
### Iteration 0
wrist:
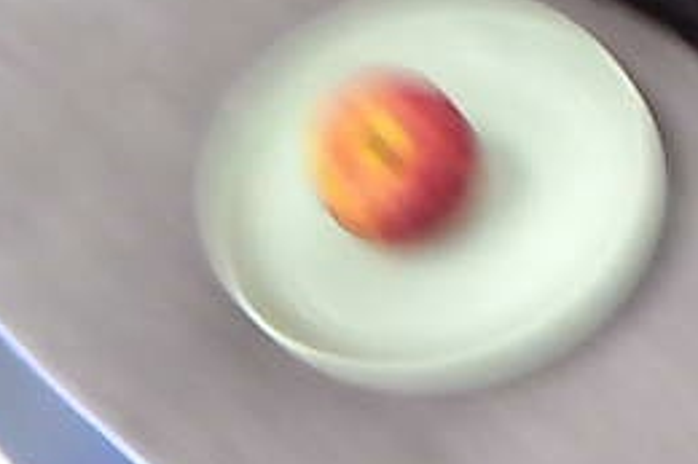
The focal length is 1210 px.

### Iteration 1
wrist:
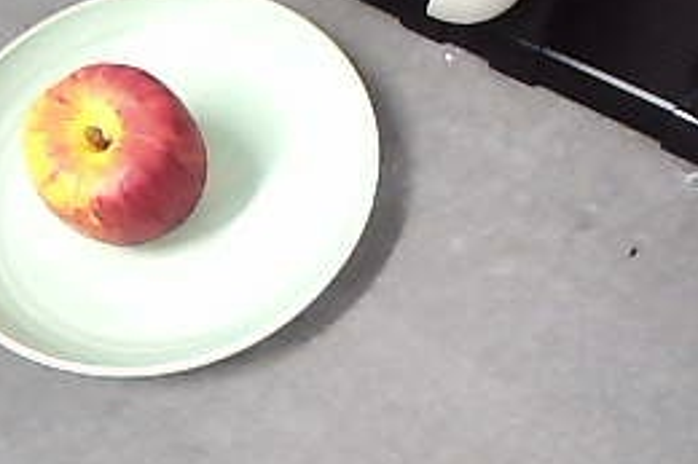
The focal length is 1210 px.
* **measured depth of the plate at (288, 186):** 54 cm
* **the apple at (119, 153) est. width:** 8 cm
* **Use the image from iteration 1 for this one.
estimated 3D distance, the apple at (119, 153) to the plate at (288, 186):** 9 cm
